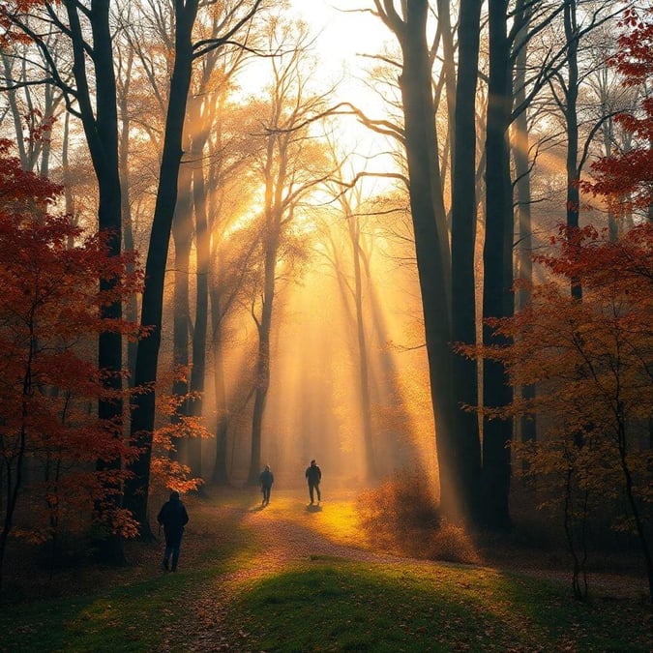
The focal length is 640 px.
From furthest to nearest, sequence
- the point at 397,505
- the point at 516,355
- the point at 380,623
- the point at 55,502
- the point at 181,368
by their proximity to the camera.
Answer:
the point at 397,505 > the point at 181,368 > the point at 516,355 > the point at 55,502 > the point at 380,623

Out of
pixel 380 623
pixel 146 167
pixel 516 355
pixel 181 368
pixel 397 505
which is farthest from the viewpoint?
pixel 146 167

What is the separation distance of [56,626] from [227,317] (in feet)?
84.2

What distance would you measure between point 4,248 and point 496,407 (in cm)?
938

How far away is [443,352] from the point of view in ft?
50.8

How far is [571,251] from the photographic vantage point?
977cm

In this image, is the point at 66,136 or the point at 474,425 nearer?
the point at 474,425

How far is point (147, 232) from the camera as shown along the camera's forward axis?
108 feet

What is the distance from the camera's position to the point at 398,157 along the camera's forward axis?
25.4m

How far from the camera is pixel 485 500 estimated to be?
14102mm

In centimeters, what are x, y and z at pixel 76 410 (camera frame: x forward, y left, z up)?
(1270, 493, -166)

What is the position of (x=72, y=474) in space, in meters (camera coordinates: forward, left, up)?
(10.21, 4.04, -2.35)

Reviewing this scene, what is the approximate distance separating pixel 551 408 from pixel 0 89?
11229 millimetres

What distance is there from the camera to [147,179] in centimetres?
2427

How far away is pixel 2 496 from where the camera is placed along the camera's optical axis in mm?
17062

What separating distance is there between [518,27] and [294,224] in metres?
18.0

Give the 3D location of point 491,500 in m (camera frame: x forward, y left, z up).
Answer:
(14.03, -3.61, -3.80)

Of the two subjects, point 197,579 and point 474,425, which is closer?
point 197,579

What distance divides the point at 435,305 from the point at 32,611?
34.2 feet

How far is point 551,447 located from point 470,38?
909cm

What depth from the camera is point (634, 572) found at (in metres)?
11.6

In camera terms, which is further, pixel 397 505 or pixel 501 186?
pixel 397 505

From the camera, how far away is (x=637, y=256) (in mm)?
9102
